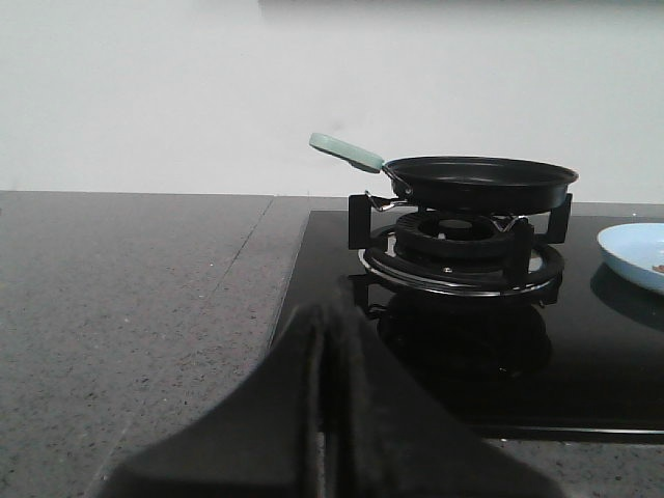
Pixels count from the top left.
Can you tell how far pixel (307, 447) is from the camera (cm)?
6.4
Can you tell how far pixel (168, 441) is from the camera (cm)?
6.2
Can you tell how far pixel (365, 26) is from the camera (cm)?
67.4
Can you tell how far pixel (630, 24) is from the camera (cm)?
66.6
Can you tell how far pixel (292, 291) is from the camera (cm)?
41.3
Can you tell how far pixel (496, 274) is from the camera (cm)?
41.4
